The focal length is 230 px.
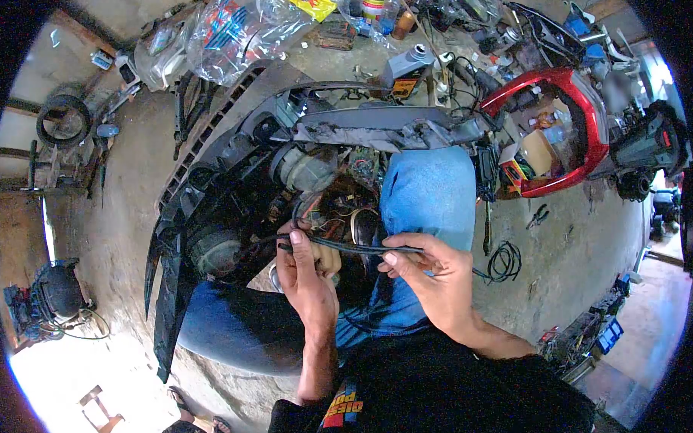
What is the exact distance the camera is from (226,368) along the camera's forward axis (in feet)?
2.353

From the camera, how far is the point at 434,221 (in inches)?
10.16

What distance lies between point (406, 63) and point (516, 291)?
2.915ft

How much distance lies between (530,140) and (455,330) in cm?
72.5

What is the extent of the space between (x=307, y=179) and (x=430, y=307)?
0.637 feet

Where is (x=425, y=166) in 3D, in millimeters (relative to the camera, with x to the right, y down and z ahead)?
(84, -53, 235)

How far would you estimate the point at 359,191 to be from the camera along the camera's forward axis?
64.4cm

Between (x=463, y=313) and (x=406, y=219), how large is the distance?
136mm

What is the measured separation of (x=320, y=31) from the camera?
0.549m

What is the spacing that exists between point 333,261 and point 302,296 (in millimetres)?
63

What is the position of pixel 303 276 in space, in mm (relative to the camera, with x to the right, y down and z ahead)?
(-48, 67, 251)

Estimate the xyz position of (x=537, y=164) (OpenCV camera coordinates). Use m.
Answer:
(0.669, -0.183, 0.593)

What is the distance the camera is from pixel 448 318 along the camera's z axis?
23.2 centimetres

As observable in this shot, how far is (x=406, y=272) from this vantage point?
25.1cm

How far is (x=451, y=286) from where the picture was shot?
0.740 ft

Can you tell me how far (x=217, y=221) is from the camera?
229mm

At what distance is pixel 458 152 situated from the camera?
0.772ft
